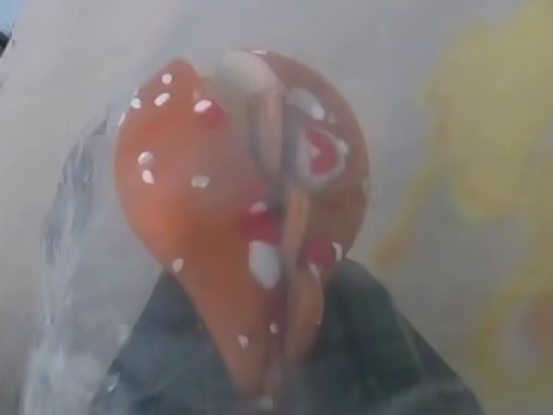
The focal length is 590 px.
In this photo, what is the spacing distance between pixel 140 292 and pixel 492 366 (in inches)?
3.05

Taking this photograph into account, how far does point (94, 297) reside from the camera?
4.94 inches

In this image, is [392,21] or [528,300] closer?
[528,300]

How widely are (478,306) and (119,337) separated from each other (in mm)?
83

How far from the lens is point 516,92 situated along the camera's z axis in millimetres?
158

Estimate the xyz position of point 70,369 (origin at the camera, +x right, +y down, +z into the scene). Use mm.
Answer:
(-40, 32, 110)

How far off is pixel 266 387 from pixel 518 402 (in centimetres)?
6.5

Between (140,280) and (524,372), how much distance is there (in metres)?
0.082

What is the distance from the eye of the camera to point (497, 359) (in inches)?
5.24

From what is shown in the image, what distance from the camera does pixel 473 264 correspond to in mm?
146

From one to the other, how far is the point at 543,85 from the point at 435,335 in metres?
0.068

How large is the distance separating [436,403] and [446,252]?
0.220ft

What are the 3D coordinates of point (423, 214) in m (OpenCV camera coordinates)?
(0.038, 0.002, 0.162)

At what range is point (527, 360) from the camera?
130mm

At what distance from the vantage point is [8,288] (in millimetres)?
334

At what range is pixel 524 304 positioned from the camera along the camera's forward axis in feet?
0.444

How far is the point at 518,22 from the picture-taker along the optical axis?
166 mm

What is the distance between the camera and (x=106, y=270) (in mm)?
129

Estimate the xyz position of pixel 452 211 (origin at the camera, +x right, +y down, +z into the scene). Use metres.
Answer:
(0.044, 0.001, 0.156)
